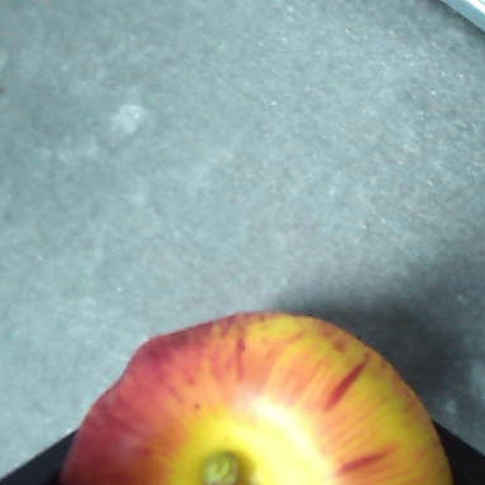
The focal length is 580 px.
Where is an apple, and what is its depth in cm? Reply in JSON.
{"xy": [259, 470], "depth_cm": 8.6}
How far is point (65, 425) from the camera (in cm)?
15.0
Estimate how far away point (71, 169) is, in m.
0.160
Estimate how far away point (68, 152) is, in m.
0.161
